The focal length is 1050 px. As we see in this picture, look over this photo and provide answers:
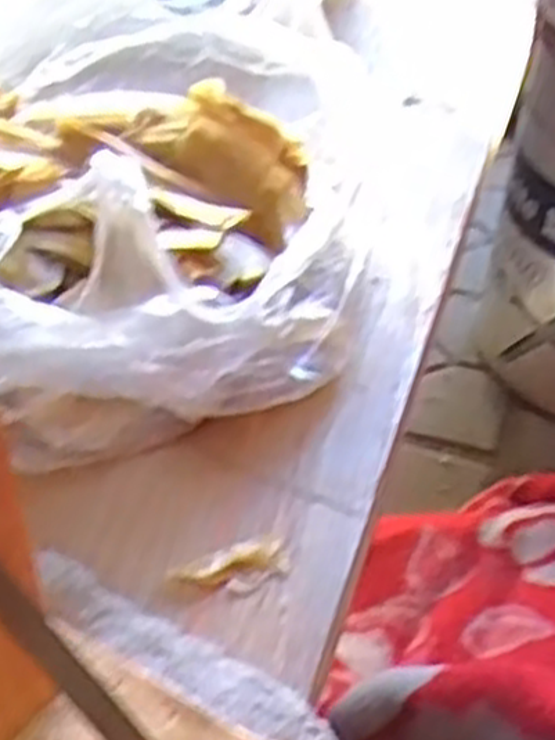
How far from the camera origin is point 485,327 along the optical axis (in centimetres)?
112.7

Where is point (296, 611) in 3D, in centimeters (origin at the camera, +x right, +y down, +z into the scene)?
(0.6, 7.4, 31.9)

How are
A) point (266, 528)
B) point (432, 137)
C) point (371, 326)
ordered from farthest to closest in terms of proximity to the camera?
point (432, 137)
point (371, 326)
point (266, 528)

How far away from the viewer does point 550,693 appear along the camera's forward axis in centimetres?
55.1

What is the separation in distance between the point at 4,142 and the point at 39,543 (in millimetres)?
182

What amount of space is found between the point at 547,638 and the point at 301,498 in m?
0.459

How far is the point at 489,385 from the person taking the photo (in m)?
1.128

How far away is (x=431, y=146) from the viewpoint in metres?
0.561

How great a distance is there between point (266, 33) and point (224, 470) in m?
0.209

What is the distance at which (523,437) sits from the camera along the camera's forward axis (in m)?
1.102

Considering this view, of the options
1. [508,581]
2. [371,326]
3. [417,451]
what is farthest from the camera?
[417,451]

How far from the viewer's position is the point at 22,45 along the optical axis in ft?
1.536

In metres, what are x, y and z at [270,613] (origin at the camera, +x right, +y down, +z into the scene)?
(-0.002, 0.074, 0.318)

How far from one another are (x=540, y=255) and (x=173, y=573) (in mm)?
769

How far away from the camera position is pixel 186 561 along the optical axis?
332mm

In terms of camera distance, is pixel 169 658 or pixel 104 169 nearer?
pixel 169 658

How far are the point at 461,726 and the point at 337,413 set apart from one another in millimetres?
261

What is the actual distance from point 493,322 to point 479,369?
0.068m

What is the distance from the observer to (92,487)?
13.96 inches

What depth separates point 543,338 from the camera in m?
1.058

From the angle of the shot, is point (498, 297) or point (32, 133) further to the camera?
point (498, 297)

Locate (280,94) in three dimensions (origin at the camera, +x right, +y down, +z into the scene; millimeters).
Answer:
(1, -123, 477)

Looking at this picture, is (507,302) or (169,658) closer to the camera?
(169,658)
